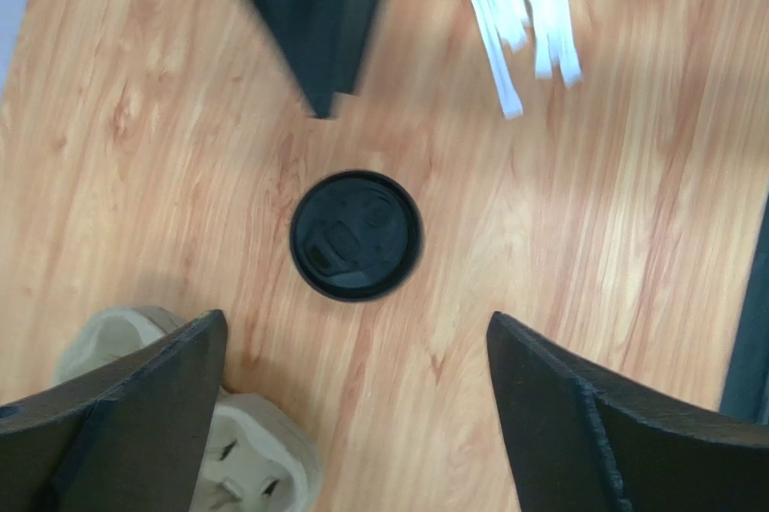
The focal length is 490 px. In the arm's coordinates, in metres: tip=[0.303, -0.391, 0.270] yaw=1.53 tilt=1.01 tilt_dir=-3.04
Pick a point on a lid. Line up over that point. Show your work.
Lid: at (357, 236)
Spot straight below the gripper: (427, 326)
Gap right in the image ~ -0.034 m
Gap up in the image ~ 0.057 m
Image right, in the arm's axes = (cos(yaw), sin(yaw)) = (cos(1.53), sin(1.53)) = (0.041, 0.999)
Image up, in the arm's axes = (-sin(yaw), cos(yaw)) = (-0.999, 0.041)
Move = gap right * image right + gap up * image up = -0.034 * (0.041, 0.999) + 0.057 * (-0.999, 0.041) = (-0.058, -0.032) m
Goal = tip + move = (0.303, -0.391) + (-0.058, -0.032) = (0.245, -0.423) m
Length of the move = sqrt((-0.058)**2 + (-0.032)**2) = 0.066 m
Lined up before the move (within 0.02 m)? 0.066 >= 0.02, so no
